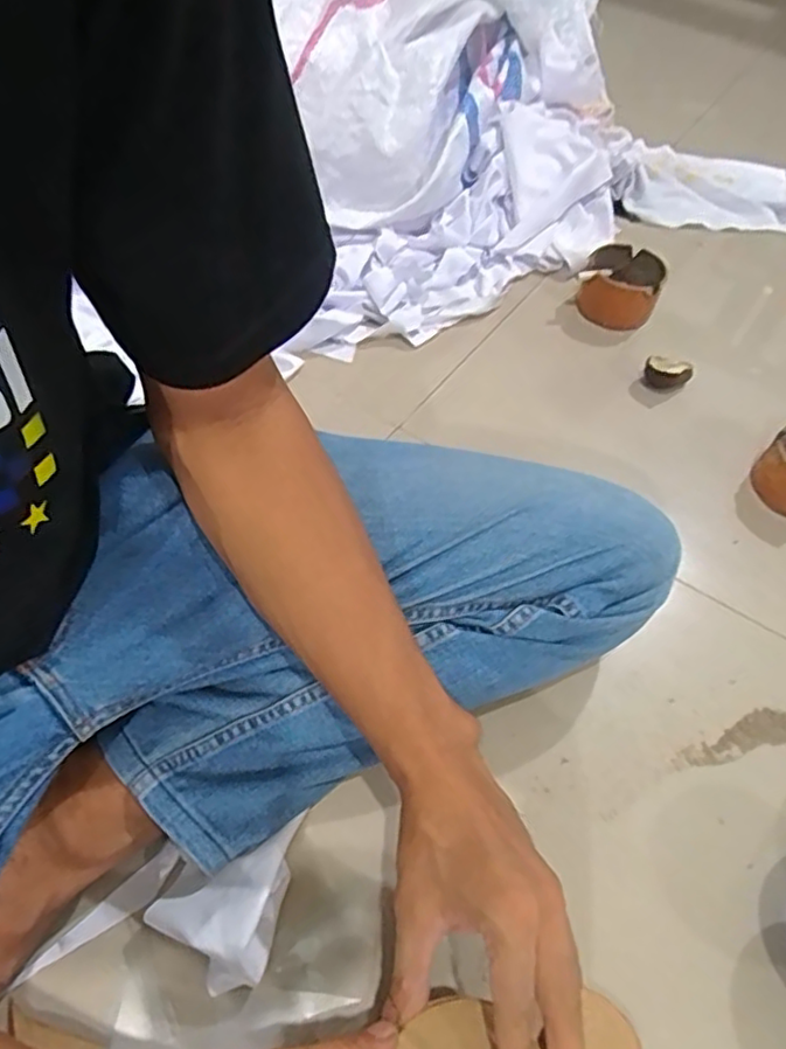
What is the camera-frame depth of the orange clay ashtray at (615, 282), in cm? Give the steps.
Edges: (628, 244), (596, 326)
Real size across the line of sight ≈ 9.8 cm
Apparent size = √((628 - 596)² + (326 - 244)²) = 88 px
Focal length ≈ 690 px
Distance = focal length × real size / apparent size = 690 × 9.8 / 88 = 76.8 cm
